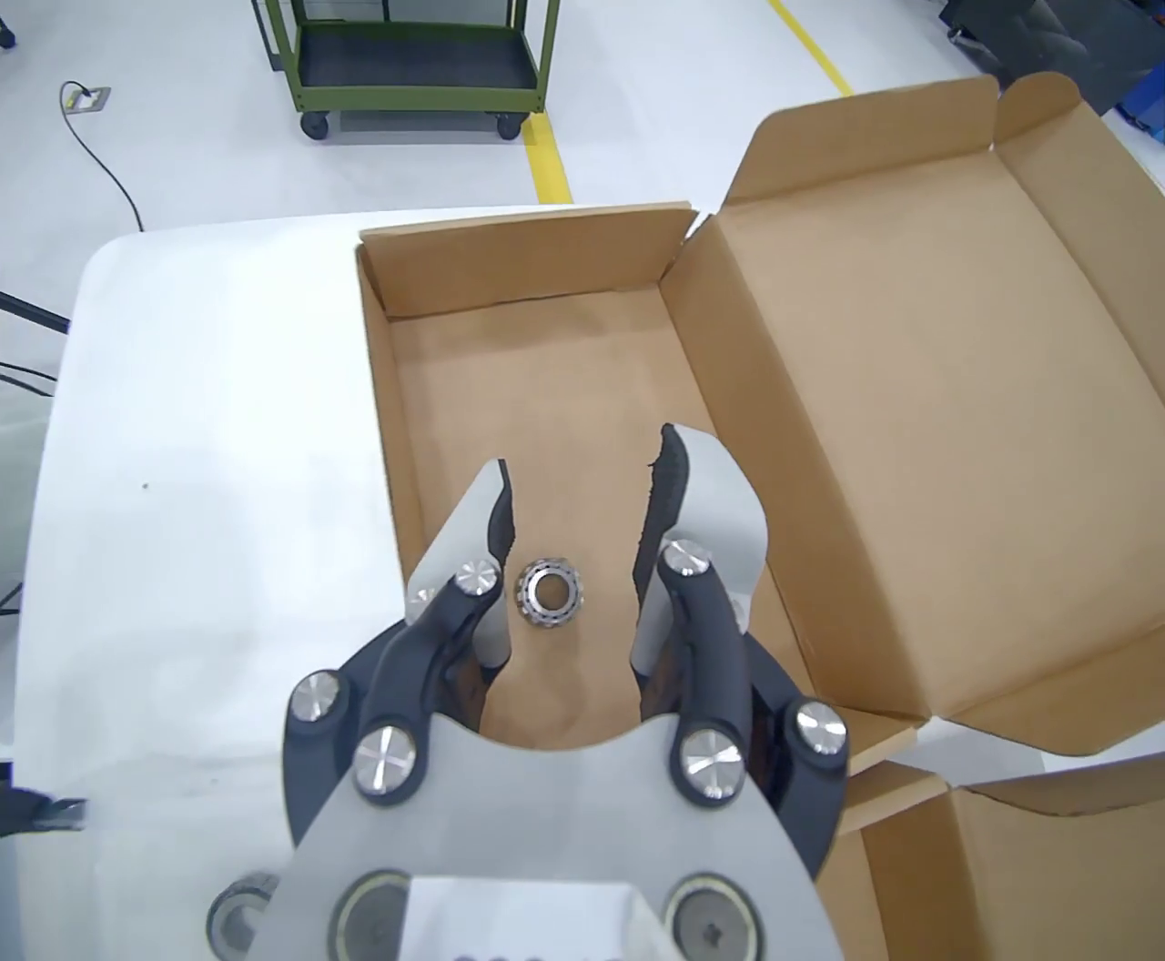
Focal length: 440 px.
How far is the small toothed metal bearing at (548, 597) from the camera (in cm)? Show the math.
Actual size ≈ 3.5 cm
Endpoints: (545, 559), (551, 628)
Size in pixels = √((551 - 545)² + (628 - 559)²) = 69 px
Depth = focal length · actual size / size in pixels = 440 · 3.5 / 69 = 22.3 cm
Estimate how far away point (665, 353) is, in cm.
30.6
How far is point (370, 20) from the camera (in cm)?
108.8
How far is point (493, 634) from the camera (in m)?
0.087
